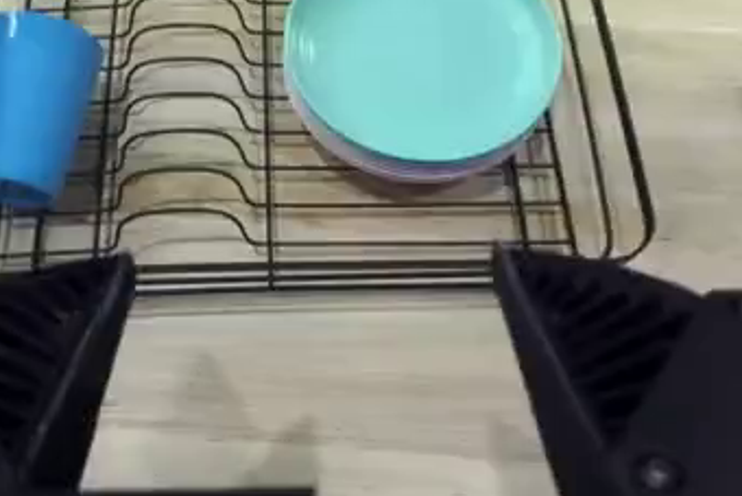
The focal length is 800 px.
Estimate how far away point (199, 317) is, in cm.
49.4
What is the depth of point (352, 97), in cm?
50.6
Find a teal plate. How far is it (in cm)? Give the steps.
Location: (420, 31)
Edge pixels: (284, 48), (559, 48)
Span in pixels = 559 - 284 = 275 px
Actual span ≈ 17.4 cm
Depth = focal length * actual span / span in pixels = 800 * 17.4 / 275 = 50.6 cm
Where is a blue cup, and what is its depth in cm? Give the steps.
Location: (42, 57)
Edge pixels: (17, 207), (48, 15)
Span in pixels = sqrt((48 - 17)^2 + (207 - 15)^2) = 194 px
Actual span ≈ 11.6 cm
Depth = focal length * actual span / span in pixels = 800 * 11.6 / 194 = 47.8 cm
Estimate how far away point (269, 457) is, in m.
0.458
